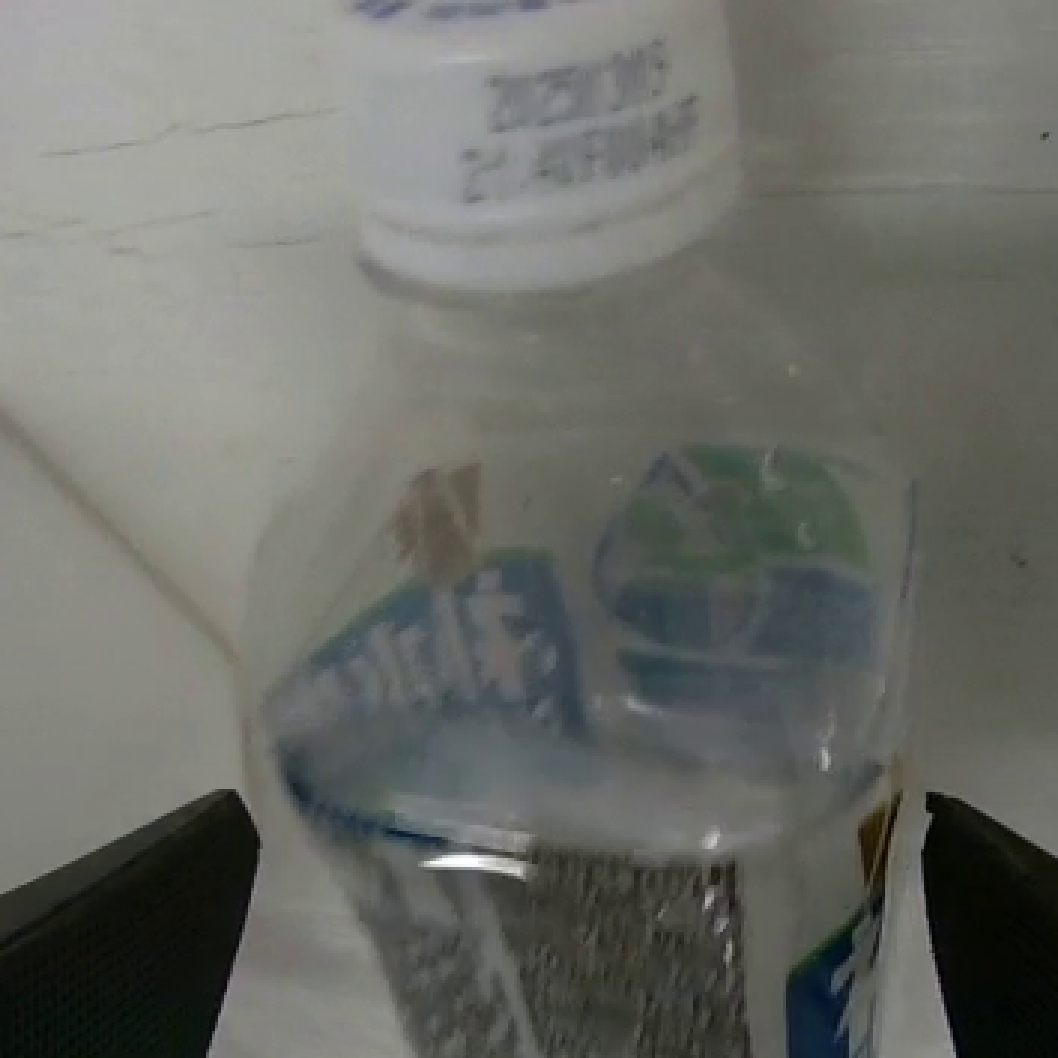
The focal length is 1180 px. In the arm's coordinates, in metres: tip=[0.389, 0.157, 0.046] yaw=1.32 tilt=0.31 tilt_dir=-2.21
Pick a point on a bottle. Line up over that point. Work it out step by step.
Bottle: pixel (584, 437)
Going straight down, the gripper lands at: (584, 817)
Gap right in the picture: about -0.008 m
Gap up in the picture: about 0.038 m
Picture right, in the arm's axes = (cos(yaw), sin(yaw)) = (cos(1.32), sin(1.32)) = (0.248, 0.969)
Picture up, in the arm's axes = (-sin(yaw), cos(yaw)) = (-0.969, 0.248)
Move = gap right * picture right + gap up * picture up = -0.008 * (0.248, 0.969) + 0.038 * (-0.969, 0.248) = (-0.039, 0.002) m
Goal = tip + move = (0.389, 0.157) + (-0.039, 0.002) = (0.350, 0.159) m
Length of the move = sqrt((-0.039)^2 + 0.002^2) = 0.039 m
Lined up before moving (within 0.02 m)? 0.039 >= 0.02, so no
